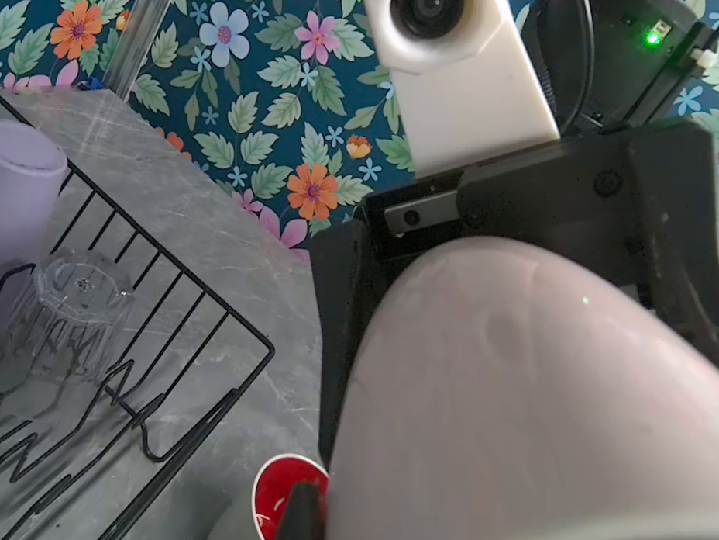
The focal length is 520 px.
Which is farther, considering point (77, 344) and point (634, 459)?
point (77, 344)

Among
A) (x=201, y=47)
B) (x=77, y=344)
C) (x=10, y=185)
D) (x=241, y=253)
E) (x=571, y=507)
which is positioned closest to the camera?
(x=571, y=507)

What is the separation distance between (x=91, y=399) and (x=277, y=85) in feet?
1.682

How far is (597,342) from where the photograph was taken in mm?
75

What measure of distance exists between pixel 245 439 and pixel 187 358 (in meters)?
0.096

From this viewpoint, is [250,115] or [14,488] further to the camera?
[250,115]

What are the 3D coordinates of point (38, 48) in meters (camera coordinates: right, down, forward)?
(-0.439, -0.283, 0.670)

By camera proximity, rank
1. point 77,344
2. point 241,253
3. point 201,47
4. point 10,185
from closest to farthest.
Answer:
point 10,185 → point 77,344 → point 241,253 → point 201,47

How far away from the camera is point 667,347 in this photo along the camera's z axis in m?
0.075

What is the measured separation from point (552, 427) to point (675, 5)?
214 mm

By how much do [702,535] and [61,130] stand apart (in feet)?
2.482

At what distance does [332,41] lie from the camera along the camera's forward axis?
735 mm

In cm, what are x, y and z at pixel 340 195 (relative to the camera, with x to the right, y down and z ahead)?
(-3.3, -11.2, 81.3)

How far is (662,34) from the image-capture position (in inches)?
8.44

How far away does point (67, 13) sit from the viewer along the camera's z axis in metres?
0.671

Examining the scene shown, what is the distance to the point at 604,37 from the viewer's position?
209mm

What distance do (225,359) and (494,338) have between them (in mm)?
513

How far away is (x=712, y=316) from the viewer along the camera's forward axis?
11.5cm

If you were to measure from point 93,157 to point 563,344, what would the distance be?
2.309 ft

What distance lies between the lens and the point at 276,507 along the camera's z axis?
42.5 centimetres

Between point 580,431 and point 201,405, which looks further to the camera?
point 201,405

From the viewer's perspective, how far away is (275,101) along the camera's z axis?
31.11 inches

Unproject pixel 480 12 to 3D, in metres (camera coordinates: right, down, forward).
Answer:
(0.034, -0.069, 0.143)
